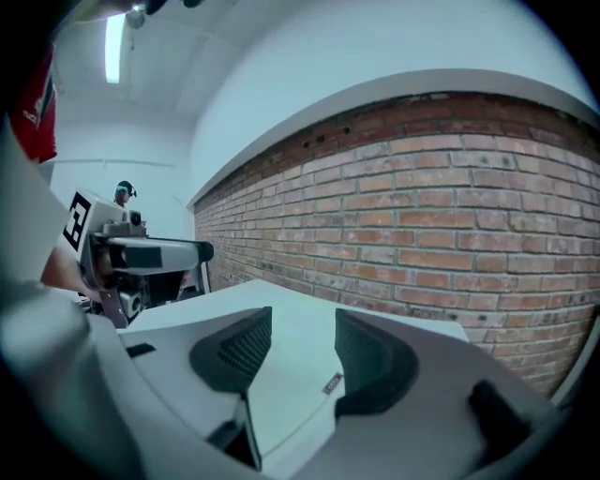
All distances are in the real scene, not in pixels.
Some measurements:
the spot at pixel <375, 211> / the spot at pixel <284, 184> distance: 47 cm
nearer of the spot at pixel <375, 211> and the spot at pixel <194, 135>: the spot at pixel <375, 211>
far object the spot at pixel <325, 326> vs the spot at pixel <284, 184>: the spot at pixel <284, 184>
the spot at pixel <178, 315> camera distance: 34 cm
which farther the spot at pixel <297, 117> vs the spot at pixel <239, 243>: the spot at pixel <239, 243>
